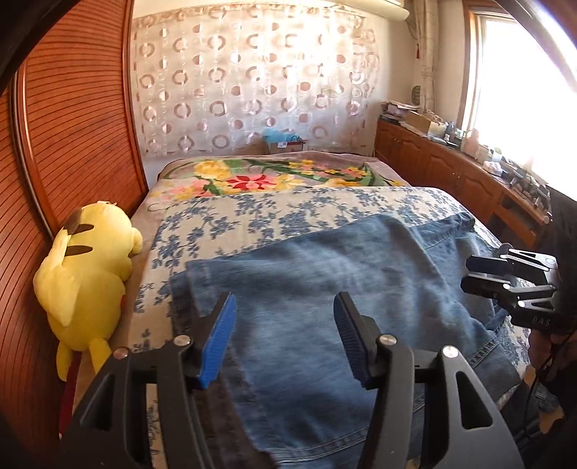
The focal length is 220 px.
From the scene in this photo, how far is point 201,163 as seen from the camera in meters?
1.156

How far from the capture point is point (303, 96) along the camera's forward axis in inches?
67.25

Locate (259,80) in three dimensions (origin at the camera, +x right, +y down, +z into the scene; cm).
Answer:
(-23.4, -136.7, 153.6)

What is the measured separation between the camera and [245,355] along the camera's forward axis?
5.58 inches

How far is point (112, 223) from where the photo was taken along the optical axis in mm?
434

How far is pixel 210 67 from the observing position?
1.355 m

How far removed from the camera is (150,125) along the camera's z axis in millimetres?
1521

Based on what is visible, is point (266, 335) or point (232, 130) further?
point (232, 130)

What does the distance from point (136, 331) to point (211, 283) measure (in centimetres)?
12.6

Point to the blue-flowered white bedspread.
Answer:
(288,213)

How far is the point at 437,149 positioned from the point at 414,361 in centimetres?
184.2

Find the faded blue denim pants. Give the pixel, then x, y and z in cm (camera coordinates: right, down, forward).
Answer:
[324, 288], at (3.4, 4.3, 19.3)

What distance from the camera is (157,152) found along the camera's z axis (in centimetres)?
170.1

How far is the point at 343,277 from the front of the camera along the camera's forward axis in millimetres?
204

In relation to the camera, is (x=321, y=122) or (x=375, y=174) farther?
(x=321, y=122)

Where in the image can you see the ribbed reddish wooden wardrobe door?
[72, 119]

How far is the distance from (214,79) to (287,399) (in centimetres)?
205.6

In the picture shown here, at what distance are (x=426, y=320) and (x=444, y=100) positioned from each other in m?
2.291

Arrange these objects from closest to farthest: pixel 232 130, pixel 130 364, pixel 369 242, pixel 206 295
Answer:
pixel 130 364 → pixel 206 295 → pixel 369 242 → pixel 232 130

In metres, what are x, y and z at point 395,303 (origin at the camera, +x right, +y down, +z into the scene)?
(0.109, 0.064, 0.198)

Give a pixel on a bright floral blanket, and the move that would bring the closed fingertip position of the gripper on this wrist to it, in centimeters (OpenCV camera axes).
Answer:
(260,177), offset (-13.8, -36.1, 98.5)
